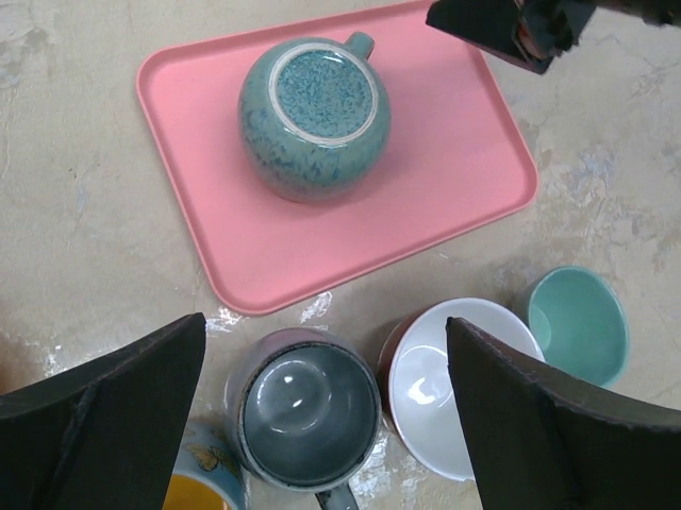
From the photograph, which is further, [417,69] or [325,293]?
[417,69]

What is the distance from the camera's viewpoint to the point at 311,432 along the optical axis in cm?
28.9

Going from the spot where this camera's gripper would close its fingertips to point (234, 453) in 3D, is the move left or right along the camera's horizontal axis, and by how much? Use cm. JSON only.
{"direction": "left", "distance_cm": 5.5}

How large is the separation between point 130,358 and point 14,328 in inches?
9.42

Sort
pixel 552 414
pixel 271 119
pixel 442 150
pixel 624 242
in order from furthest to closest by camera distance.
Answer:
pixel 624 242 > pixel 442 150 > pixel 271 119 > pixel 552 414

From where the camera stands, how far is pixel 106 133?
1.011 feet

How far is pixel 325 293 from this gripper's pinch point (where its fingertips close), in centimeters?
18.0

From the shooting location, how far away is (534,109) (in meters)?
0.415

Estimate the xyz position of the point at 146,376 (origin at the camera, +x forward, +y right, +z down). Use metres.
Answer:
(0.103, -0.050, 0.030)

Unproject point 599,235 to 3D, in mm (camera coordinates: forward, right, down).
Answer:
(406, 249, -23)

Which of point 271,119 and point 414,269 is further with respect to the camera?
point 414,269

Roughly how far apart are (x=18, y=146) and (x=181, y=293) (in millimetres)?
155

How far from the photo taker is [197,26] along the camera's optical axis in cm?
34.2

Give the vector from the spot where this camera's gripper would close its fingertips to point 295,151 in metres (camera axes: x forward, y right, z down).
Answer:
(0.107, -0.024, -0.090)

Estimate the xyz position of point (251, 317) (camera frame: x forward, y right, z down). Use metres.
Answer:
(0.310, -0.071, 0.044)

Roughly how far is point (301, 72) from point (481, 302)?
0.619 ft

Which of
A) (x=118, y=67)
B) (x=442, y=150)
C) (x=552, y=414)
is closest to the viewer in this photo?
(x=552, y=414)

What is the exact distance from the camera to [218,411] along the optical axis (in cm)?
29.2

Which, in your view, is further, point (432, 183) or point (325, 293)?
point (432, 183)

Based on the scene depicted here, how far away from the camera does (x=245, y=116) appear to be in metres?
0.265

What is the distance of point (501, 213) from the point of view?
0.376 meters

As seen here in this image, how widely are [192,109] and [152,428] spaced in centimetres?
28.1

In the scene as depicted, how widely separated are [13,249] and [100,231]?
5.5 cm

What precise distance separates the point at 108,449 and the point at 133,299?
230 millimetres

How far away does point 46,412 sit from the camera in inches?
2.72

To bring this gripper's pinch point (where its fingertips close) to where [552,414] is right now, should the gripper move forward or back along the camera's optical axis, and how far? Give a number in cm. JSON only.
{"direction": "back", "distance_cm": 7.3}

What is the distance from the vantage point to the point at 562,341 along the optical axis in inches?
13.95
